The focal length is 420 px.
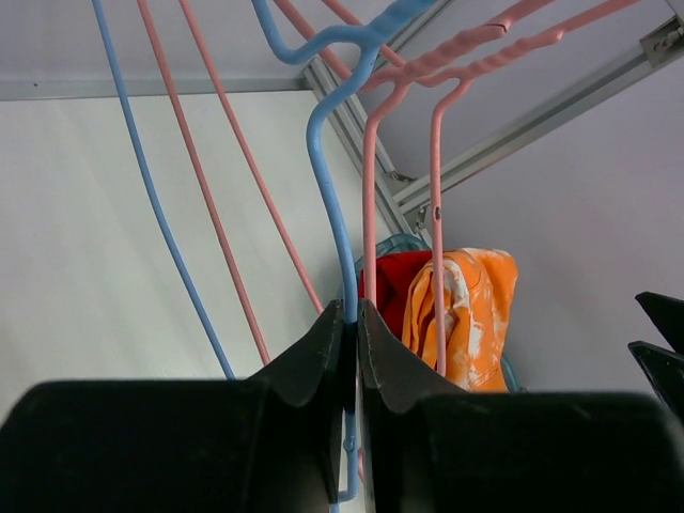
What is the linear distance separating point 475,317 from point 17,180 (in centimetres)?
53.6

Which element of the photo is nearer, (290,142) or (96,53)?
(96,53)

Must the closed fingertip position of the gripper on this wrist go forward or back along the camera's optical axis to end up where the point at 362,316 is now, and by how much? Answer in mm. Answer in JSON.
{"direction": "back", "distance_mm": 26}

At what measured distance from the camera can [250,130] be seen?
24.85 inches

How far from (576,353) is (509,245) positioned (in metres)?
0.233

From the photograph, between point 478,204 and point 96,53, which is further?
point 478,204

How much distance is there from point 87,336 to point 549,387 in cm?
79.8

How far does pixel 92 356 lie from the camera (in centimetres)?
40.2

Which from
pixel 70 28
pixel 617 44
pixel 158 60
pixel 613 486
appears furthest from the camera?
pixel 617 44

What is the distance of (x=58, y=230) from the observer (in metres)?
0.421

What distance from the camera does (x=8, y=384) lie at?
357 millimetres

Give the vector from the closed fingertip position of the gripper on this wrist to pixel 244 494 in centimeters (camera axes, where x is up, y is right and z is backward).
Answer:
(0.0, -0.9, 11.6)

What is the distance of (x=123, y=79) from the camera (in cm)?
52.7

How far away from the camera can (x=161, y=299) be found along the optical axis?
0.463 metres

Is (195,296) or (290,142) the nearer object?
(195,296)

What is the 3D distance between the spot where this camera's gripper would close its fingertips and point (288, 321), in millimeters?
421

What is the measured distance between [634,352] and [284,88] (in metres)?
0.642

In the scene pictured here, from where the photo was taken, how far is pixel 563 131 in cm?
66.1

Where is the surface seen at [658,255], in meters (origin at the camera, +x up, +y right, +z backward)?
(0.002, 0.477, -0.632)

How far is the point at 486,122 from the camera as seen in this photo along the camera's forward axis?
73.4 centimetres

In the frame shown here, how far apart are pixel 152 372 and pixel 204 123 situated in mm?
342

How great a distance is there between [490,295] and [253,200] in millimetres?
361

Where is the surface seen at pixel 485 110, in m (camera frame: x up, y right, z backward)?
(0.258, 0.243, -0.730)

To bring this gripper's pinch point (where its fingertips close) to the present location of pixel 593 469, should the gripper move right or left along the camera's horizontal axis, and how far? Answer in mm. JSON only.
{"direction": "right", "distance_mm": 17}

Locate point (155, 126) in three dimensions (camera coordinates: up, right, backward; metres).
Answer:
(0.167, -0.246, -0.531)

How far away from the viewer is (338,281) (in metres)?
0.639

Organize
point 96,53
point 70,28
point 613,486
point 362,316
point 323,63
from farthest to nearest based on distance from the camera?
point 323,63
point 96,53
point 70,28
point 362,316
point 613,486
